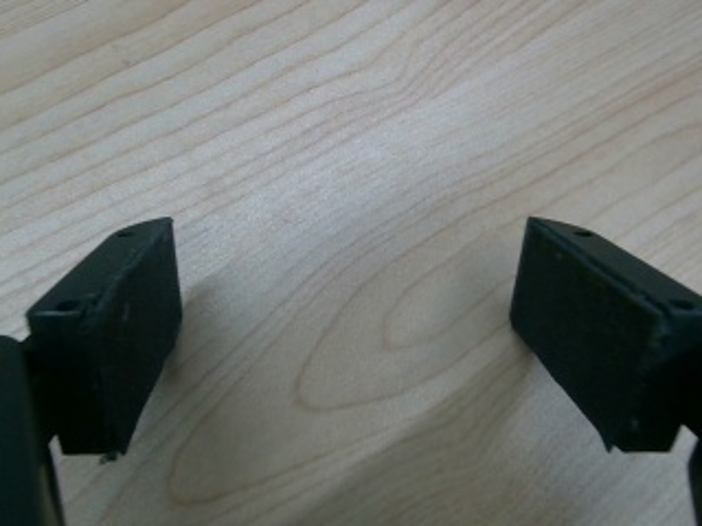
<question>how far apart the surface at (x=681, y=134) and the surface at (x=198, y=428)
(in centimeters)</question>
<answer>Estimated: 14.0 cm.</answer>
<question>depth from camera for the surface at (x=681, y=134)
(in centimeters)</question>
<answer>That's 13.1 cm.</answer>
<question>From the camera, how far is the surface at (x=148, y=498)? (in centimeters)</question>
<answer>The camera is 9.2 cm from the surface at (x=148, y=498).</answer>
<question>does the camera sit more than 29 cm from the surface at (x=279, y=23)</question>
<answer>No.</answer>
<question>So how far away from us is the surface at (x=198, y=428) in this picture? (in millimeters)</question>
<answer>About 97 mm from the camera.</answer>
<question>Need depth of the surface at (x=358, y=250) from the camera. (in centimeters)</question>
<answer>Somewhere near 11.4 cm.</answer>
